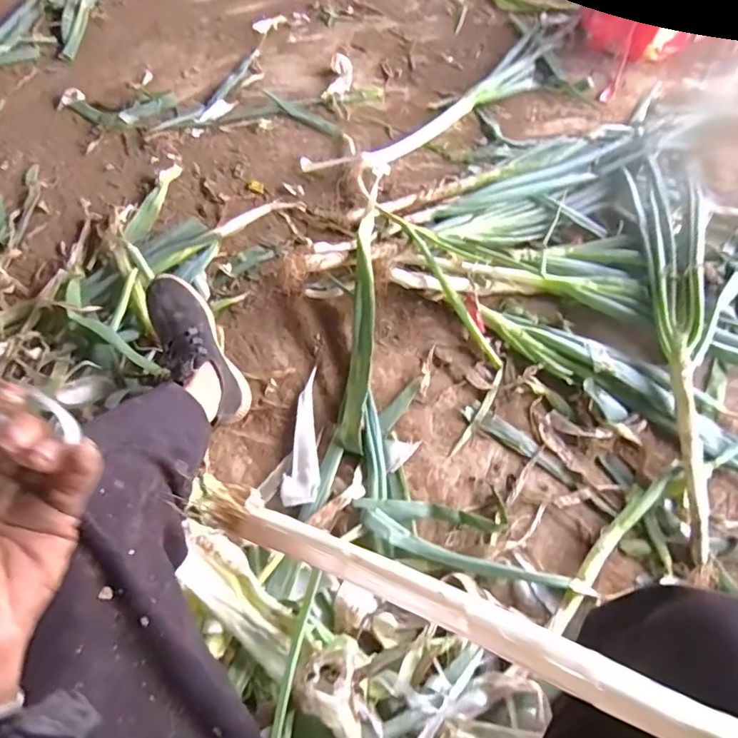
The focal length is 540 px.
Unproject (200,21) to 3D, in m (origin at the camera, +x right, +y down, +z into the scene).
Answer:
(-0.483, -0.993, 1.534)

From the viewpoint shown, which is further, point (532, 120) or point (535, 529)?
point (532, 120)

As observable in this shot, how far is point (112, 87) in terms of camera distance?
133.0cm

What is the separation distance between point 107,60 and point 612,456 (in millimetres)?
1533

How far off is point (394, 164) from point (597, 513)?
2.803 ft

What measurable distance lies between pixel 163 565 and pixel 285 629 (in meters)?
0.263

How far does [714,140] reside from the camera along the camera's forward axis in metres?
1.300

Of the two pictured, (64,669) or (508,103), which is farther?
(508,103)

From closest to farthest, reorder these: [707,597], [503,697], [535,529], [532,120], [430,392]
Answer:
[707,597] < [503,697] < [535,529] < [430,392] < [532,120]

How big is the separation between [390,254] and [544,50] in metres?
0.956

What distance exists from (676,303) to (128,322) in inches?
38.12

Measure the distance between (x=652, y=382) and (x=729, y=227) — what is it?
1.623 ft

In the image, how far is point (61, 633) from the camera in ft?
1.196

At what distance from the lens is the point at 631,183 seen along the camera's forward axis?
3.769 feet

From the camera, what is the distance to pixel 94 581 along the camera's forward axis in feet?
1.273

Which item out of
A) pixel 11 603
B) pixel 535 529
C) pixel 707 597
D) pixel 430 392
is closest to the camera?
pixel 11 603

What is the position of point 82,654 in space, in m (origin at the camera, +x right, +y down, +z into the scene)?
(-0.196, 0.195, 0.367)

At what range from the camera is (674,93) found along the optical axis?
1.474 metres

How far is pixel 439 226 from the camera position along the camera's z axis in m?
1.083

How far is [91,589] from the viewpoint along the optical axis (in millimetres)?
385

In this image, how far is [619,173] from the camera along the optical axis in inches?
46.82

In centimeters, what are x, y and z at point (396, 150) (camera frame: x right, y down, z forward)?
(6.3, -50.3, 123.8)
